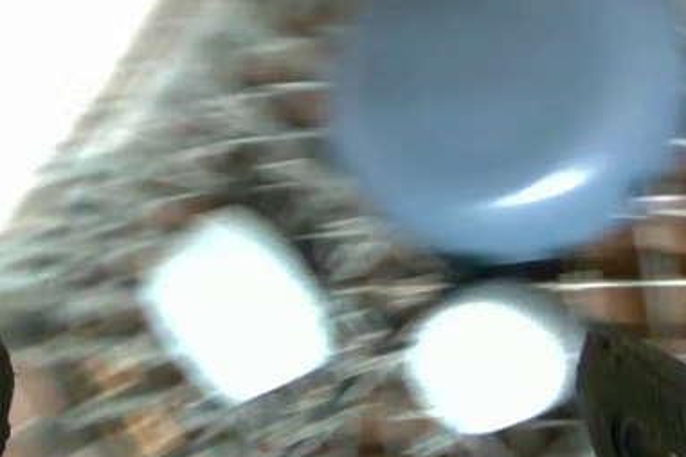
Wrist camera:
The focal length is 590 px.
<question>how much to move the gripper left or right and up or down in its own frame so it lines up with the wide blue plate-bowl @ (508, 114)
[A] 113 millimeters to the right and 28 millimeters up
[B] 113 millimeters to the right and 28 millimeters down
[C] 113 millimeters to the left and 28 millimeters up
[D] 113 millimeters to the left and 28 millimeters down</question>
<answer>[B] 113 millimeters to the right and 28 millimeters down</answer>
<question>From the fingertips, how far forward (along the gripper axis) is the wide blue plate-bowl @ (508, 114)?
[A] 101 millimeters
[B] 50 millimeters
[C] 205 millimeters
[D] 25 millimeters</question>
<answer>[C] 205 millimeters</answer>
